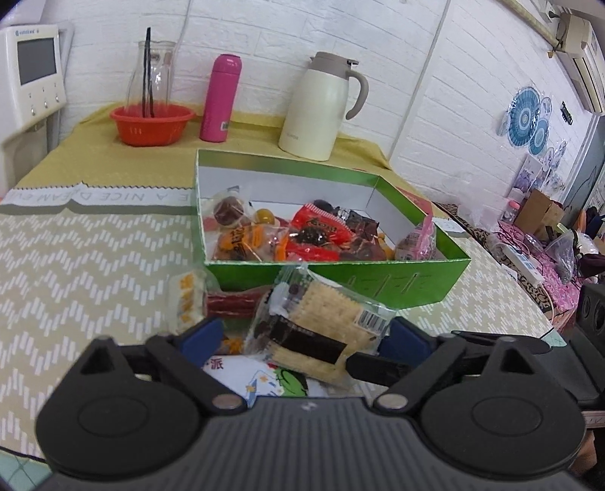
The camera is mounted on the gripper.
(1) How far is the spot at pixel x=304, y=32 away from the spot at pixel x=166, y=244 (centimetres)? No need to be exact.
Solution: approx. 60 centimetres
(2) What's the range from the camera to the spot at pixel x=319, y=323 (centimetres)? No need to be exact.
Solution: approx. 16 centimetres
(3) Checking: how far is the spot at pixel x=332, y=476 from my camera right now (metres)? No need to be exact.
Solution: approx. 0.04 metres
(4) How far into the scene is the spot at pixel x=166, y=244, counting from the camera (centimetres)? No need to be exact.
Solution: approx. 26 centimetres
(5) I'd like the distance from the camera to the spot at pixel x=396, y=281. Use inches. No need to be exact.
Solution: approx. 10 inches
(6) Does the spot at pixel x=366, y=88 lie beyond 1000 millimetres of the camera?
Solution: nope
